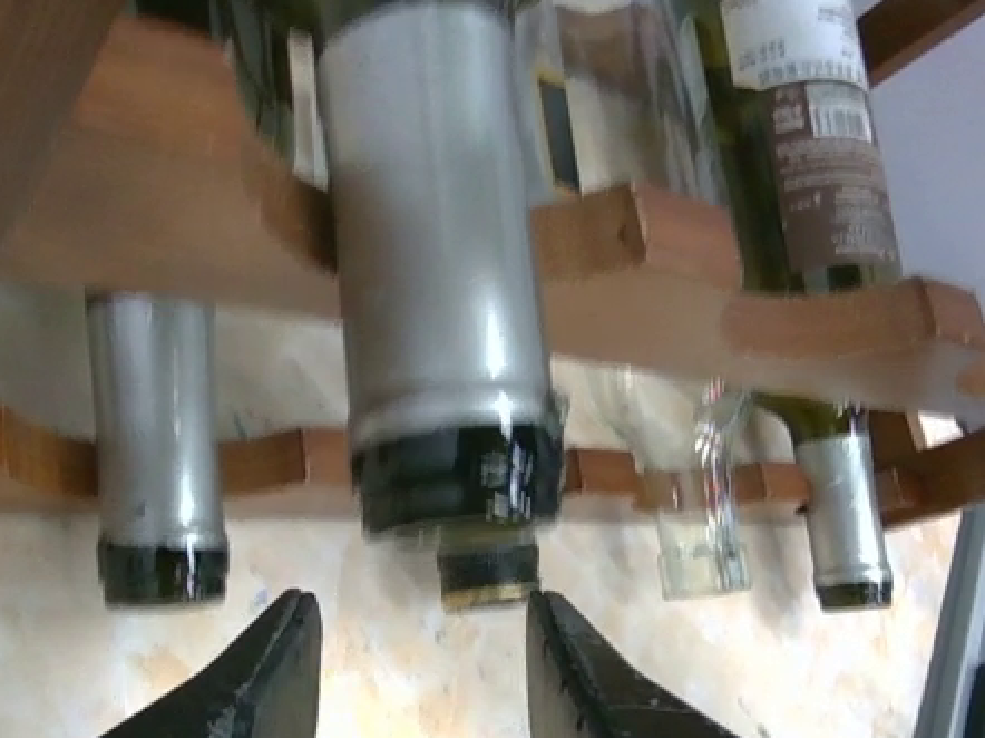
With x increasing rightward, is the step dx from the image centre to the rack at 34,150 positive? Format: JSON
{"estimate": "no"}
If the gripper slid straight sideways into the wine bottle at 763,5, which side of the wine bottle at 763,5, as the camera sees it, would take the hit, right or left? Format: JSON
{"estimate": "left"}
